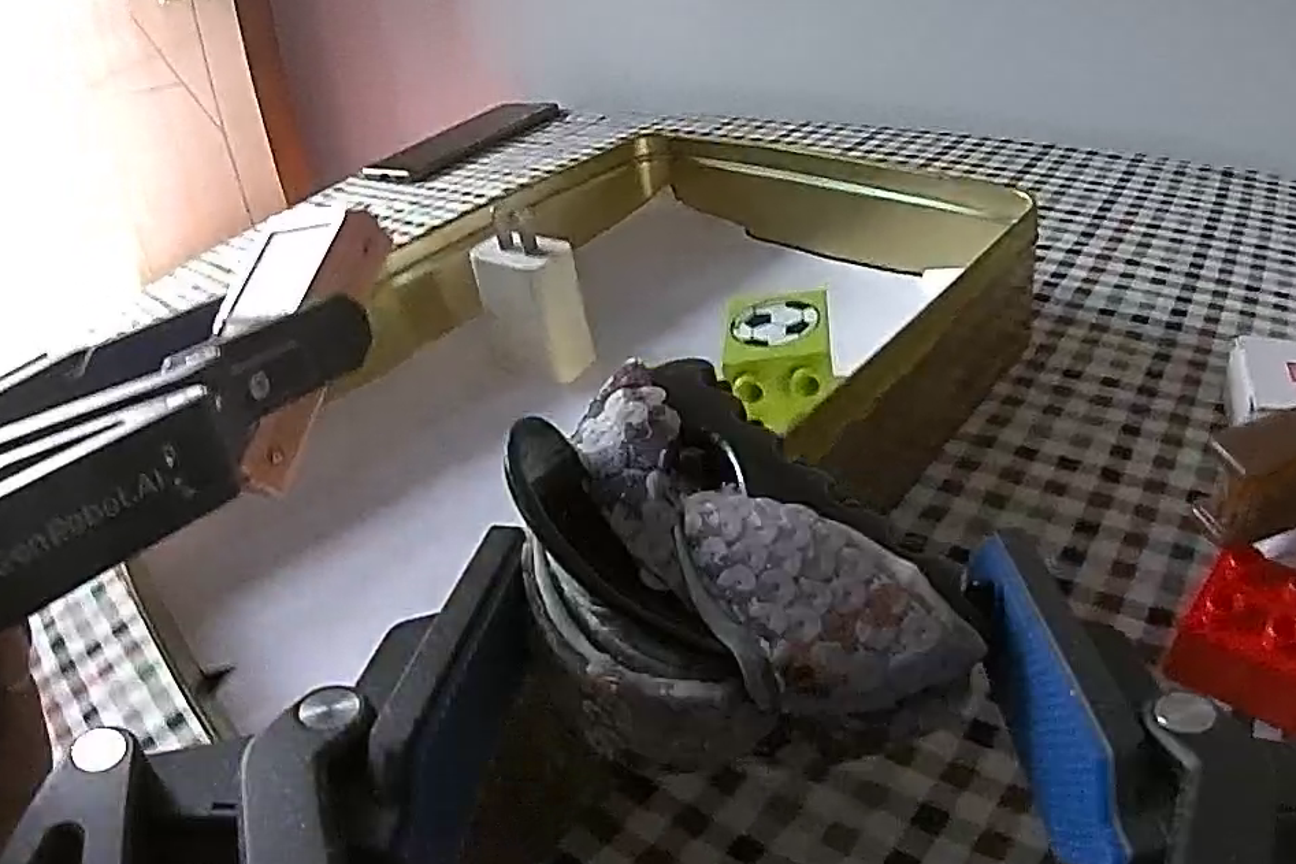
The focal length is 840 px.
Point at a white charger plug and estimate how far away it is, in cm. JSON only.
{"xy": [535, 301], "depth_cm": 27.4}
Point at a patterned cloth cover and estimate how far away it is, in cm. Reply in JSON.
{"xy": [742, 600], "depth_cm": 9.4}
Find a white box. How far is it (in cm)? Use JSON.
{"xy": [1289, 374], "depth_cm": 21.1}
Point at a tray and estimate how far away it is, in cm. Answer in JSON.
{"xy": [961, 217], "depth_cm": 30.0}
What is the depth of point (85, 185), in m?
1.06
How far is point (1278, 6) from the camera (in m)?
0.38
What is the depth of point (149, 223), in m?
1.08
